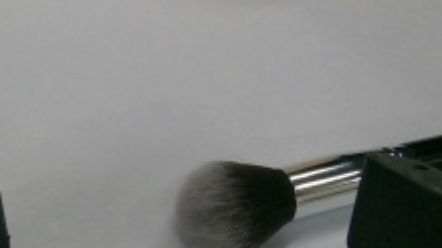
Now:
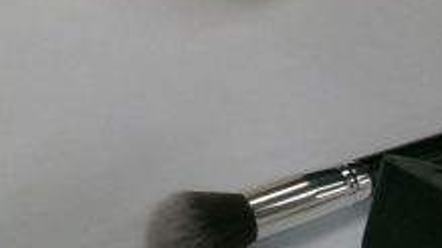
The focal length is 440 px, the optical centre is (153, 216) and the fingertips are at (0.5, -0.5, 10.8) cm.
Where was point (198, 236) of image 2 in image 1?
[236, 206]
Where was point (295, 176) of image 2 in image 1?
[336, 156]
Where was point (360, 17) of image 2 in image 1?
[402, 8]
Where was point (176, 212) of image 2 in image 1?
[213, 180]
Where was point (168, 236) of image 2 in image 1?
[203, 205]
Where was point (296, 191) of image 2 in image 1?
[336, 171]
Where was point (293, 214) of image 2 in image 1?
[331, 195]
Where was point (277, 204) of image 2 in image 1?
[315, 183]
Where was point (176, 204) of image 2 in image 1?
[213, 172]
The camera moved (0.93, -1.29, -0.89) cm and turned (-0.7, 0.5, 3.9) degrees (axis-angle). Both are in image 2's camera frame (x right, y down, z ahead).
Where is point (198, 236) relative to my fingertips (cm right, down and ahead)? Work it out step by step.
Same point in image 1: (236, 206)
Lens distortion: small
With the camera's turn undone = (236, 206) rotated by (0.7, -0.5, -3.9) degrees = (231, 195)
Disparity in y = 195 - 236 = -41 px
Pixels from centre = 195 - 216 = -21 px
Depth = (focal length * move down - pixels from centre * move ahead) / disparity = (440 * (-1.29) - (-21) * (-0.89)) / (-41) = (-567.6 - 18.69) / (-41) = -586.29 / (-41) = 14.3 cm
Right of the camera = (x - centre x) * depth / focal length = (198 - 153) * 14.3 / 440 = 1.5 cm
Down from the camera = (y - centre y) * depth / focal length = (236 - 216) * 14.3 / 440 = 0.7 cm
From the fingertips = (right, down, depth) - fingertips = (1.5, 0.7, 14.3) - (0.5, -0.5, 10.8) = (1.0, 1.2, 3.5) cm
Would closing now pinch that exact spot? no
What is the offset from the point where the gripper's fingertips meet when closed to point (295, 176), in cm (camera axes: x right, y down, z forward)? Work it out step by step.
Same point in image 1: (336, 156)
Lens distortion: small
With the camera's turn undone = (336, 156) rotated by (0.7, -0.5, -3.9) degrees = (327, 139)
Disparity in y = 139 - 176 = -37 px
Pixels from centre = 139 - 216 = -77 px
Depth = (focal length * move down - pixels from centre * move ahead) / disparity = (440 * (-1.29) - (-77) * (-0.89)) / (-37) = (-567.6 - 68.53) / (-37) = -636.13 / (-37) = 17.2 cm
Right of the camera = (x - centre x) * depth / focal length = (295 - 153) * 17.2 / 440 = 5.6 cm
Down from the camera = (y - centre y) * depth / focal length = (176 - 216) * 17.2 / 440 = -1.6 cm
From the fingertips = (right, down, depth) - fingertips = (5.6, -1.6, 17.2) - (0.5, -0.5, 10.8) = (5.1, -1.1, 6.4) cm
Would closing now pinch that exact spot? no
